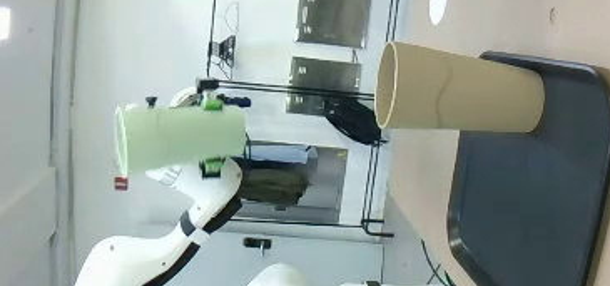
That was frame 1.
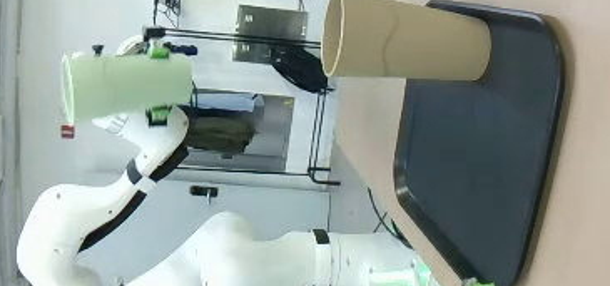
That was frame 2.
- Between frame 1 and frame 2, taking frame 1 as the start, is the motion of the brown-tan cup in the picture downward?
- no
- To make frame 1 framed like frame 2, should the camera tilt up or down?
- down
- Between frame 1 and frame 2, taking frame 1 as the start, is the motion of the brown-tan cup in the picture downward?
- no
